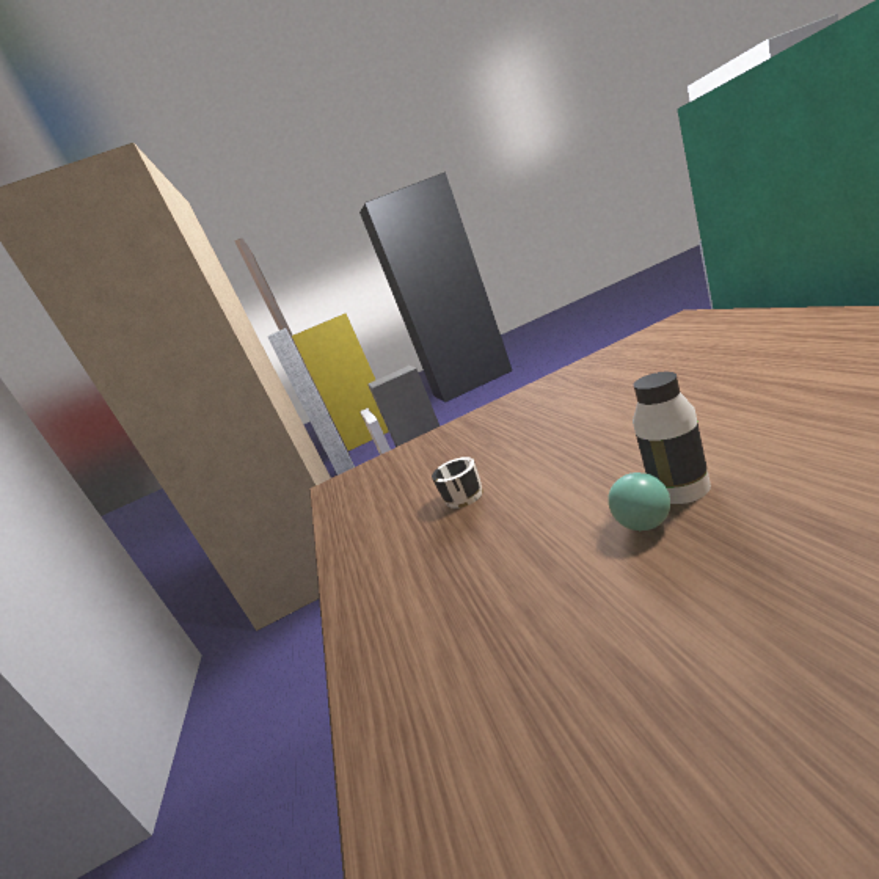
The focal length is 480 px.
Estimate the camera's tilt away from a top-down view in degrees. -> around 71 degrees
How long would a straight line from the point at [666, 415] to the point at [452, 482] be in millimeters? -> around 211 mm
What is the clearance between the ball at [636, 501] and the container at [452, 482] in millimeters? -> around 153 mm
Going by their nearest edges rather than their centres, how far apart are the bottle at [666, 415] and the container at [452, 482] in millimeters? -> around 165 mm
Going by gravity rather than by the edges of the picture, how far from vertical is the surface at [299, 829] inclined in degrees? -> around 90 degrees
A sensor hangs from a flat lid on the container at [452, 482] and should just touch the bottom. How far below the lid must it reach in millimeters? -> around 32 mm
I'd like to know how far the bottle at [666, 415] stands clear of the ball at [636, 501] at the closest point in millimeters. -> around 9 mm
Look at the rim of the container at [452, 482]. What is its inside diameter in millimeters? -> around 39 mm
